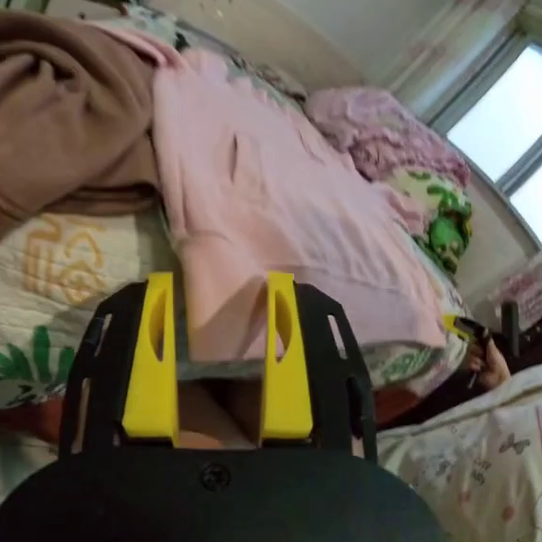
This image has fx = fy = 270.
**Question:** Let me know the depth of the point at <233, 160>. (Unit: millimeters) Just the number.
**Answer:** 391

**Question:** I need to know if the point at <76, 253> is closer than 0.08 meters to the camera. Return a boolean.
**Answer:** False

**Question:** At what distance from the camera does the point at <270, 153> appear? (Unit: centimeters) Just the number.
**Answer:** 52.0

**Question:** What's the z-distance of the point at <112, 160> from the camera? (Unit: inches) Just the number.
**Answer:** 7.5

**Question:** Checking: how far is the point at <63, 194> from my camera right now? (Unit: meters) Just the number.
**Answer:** 0.155

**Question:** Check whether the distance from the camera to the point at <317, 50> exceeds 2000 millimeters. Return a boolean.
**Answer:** True

